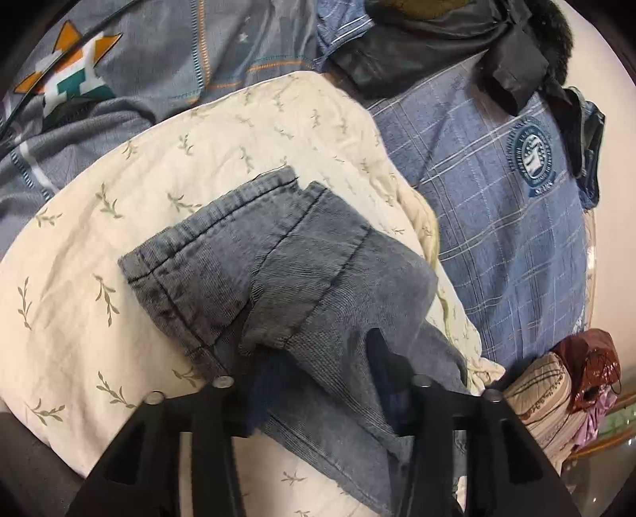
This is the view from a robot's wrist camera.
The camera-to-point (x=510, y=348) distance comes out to 18.9 inches.
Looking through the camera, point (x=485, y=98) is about 10.9 inches away.
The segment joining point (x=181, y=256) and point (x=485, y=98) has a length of 19.5 inches.
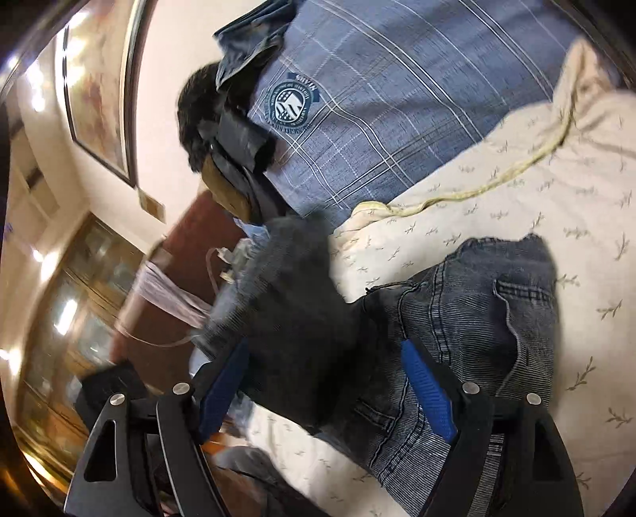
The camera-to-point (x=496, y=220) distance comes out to 8.7 inches.
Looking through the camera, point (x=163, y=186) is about 50.2 inches away.
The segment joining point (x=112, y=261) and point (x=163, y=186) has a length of 64.4 inches.
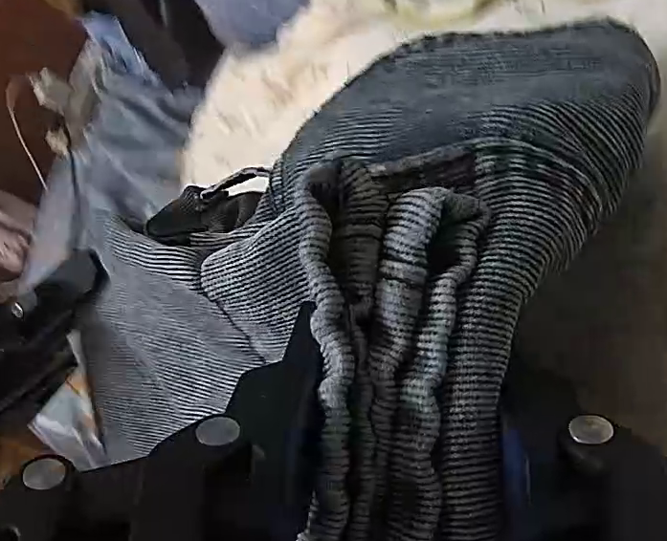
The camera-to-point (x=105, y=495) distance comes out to 3.1 inches.
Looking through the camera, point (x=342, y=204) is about 4.4 inches away.
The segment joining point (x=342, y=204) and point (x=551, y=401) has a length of 2.1 inches.
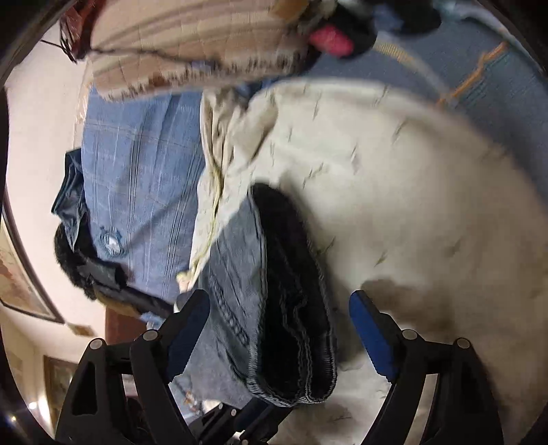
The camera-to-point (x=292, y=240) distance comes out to 5.7 inches.
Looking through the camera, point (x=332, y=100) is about 4.9 inches away.
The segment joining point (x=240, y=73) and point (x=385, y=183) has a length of 7.8 inches.
